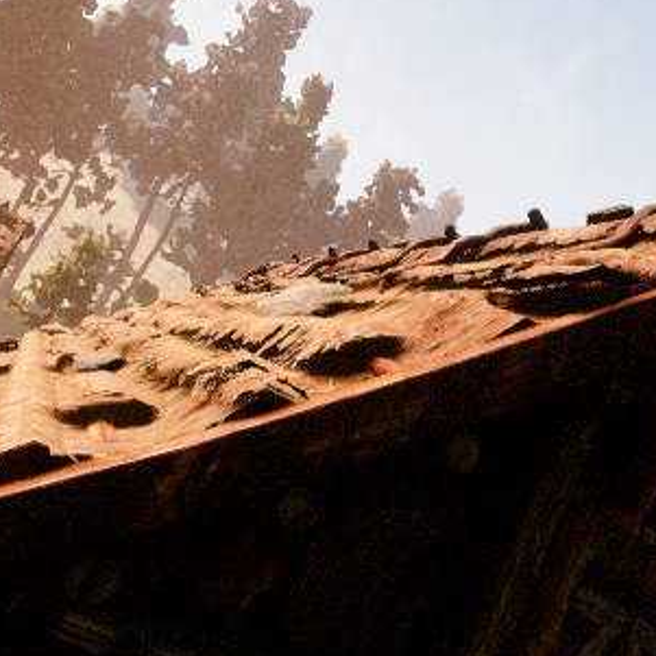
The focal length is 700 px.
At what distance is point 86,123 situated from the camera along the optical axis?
5873 cm

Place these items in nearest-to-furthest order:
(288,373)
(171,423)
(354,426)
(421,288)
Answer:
(354,426)
(171,423)
(288,373)
(421,288)

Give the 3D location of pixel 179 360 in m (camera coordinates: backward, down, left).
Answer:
(-4.51, 0.20, 0.97)

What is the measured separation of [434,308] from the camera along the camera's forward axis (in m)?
4.32

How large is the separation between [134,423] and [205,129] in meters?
66.3

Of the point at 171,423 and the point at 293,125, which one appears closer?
the point at 171,423

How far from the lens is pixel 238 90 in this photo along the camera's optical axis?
67.7 m

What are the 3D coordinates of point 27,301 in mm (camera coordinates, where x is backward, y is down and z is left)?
(-65309, -2654, 28947)

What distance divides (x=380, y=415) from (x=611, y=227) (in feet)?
12.9

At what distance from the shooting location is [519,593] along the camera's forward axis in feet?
13.9

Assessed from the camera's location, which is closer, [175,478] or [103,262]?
[175,478]

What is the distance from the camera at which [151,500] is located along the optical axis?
9.74ft

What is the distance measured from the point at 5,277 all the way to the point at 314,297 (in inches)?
2787

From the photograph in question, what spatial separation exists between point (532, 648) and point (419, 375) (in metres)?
2.10

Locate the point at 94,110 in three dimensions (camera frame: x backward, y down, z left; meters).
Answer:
(-61.78, -20.26, 21.68)

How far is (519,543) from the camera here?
424 centimetres

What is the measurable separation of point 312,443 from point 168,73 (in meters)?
73.9

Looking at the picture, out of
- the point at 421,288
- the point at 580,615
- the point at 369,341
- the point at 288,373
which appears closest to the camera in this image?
the point at 288,373

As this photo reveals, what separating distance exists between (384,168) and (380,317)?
70818 mm

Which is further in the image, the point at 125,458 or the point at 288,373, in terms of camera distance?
the point at 288,373

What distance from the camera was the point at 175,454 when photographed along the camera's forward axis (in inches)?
118

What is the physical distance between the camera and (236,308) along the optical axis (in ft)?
27.6

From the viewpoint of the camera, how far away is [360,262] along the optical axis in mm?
10268
